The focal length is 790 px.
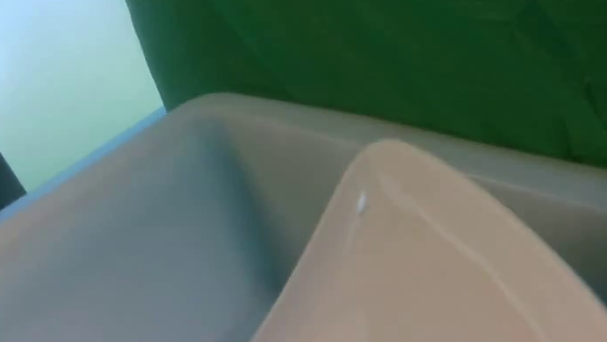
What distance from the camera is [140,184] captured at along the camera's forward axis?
0.461 m

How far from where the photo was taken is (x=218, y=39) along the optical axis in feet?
1.578

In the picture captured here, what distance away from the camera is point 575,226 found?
0.307 meters

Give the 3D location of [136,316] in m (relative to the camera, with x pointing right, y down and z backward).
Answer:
(-0.099, 0.086, -0.478)

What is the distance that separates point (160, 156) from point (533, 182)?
0.748 feet

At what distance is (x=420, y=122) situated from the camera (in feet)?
1.257

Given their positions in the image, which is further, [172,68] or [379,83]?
[172,68]

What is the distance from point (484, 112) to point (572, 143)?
43 mm

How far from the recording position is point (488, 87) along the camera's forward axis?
0.340 metres

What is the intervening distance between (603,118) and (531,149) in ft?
0.127

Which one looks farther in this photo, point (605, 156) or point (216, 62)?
point (216, 62)

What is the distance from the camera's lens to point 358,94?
409 millimetres

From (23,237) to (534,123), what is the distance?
26.8cm

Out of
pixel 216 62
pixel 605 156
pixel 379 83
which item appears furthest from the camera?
pixel 216 62

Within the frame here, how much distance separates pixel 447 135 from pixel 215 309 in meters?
0.217

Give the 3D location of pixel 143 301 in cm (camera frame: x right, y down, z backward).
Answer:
(-9.5, 7.8, -47.8)

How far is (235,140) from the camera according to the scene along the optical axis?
46.9 centimetres

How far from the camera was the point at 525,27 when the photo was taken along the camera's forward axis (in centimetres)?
31.2

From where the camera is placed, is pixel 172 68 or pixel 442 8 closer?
pixel 442 8

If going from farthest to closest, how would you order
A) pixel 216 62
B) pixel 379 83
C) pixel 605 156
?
1. pixel 216 62
2. pixel 379 83
3. pixel 605 156

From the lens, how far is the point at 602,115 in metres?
0.305

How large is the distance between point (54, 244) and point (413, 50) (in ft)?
0.719

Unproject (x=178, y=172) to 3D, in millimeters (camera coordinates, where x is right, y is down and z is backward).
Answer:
(-73, 1, -475)
